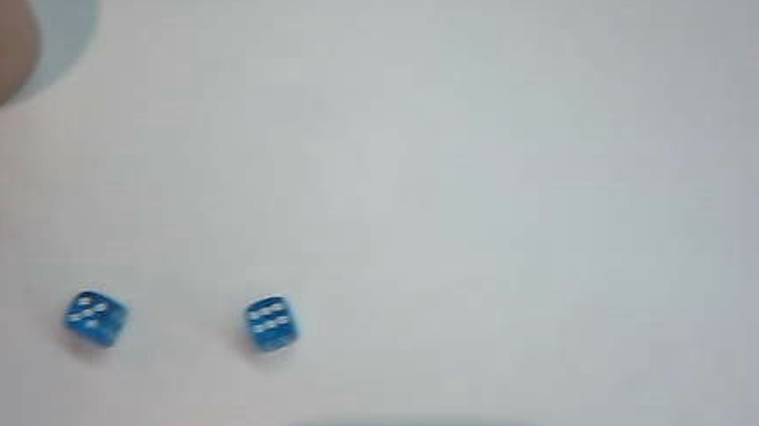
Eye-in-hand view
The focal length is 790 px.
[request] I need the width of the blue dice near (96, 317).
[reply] 15 mm
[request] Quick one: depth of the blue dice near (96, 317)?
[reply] 215 mm
